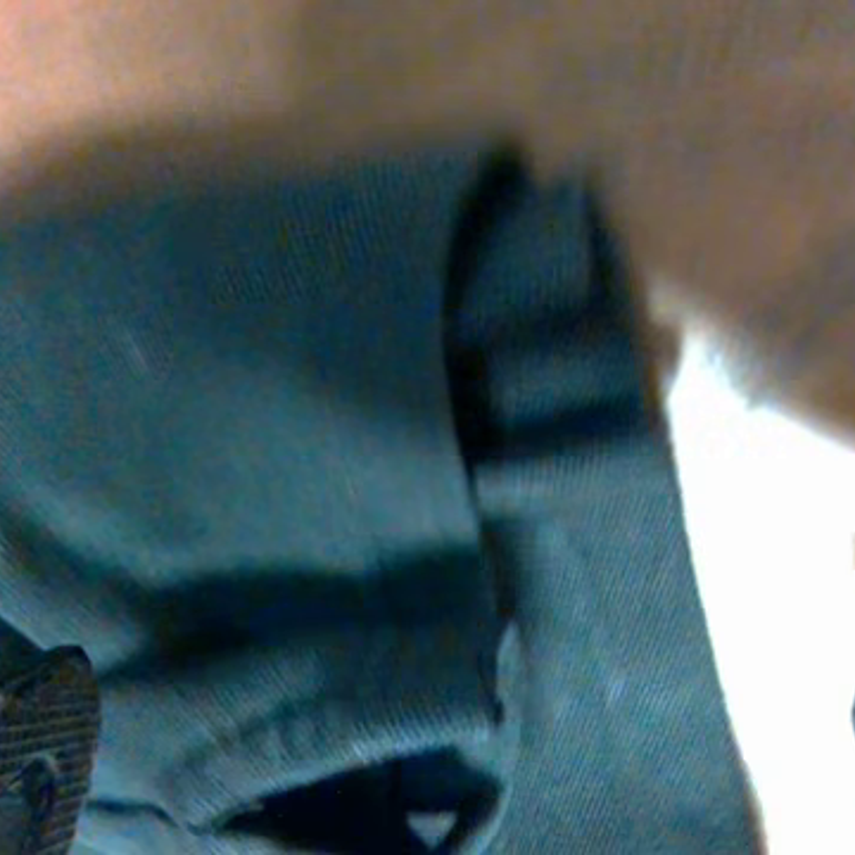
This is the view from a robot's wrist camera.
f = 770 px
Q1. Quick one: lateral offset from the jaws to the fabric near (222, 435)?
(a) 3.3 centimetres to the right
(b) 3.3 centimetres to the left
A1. (b) 3.3 centimetres to the left

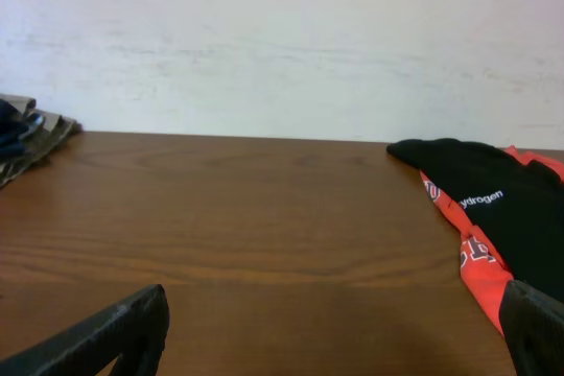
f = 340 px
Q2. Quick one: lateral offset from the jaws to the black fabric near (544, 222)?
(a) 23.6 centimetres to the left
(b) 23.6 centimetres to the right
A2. (b) 23.6 centimetres to the right

